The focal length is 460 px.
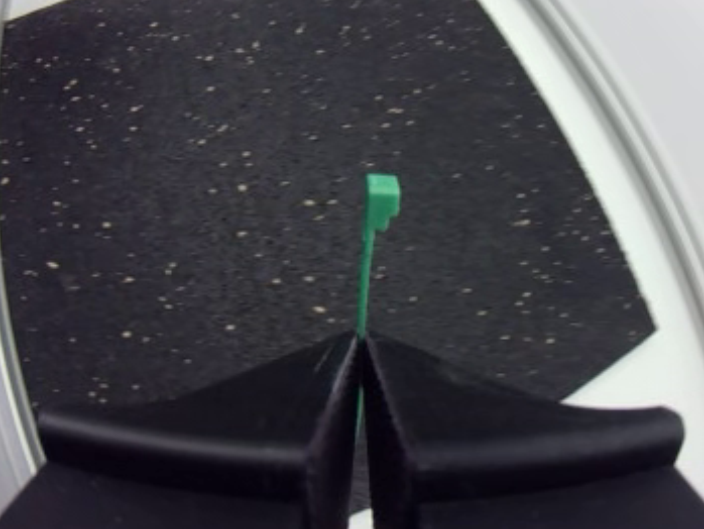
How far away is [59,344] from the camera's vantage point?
0.318 metres

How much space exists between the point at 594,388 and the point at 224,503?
46.0cm

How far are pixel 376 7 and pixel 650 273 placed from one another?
45.0 cm

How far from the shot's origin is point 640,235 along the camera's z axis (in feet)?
1.544

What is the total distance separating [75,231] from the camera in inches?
13.54

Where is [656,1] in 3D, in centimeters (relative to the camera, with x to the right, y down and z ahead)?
(36.1, -30.2, 38.6)

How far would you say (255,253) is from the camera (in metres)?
0.370

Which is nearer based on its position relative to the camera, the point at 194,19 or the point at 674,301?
the point at 194,19

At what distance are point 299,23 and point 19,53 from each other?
328 mm

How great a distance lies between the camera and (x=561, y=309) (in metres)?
0.409

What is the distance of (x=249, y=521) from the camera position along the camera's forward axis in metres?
0.037

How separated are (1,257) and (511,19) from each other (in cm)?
65.1

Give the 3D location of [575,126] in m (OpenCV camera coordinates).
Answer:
(0.273, -0.164, 0.492)

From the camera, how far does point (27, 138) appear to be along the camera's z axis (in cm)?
35.4

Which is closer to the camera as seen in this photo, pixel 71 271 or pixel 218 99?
pixel 71 271

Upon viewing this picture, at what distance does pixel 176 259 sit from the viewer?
0.356 meters

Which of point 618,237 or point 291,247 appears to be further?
point 618,237

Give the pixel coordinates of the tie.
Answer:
[382,198]
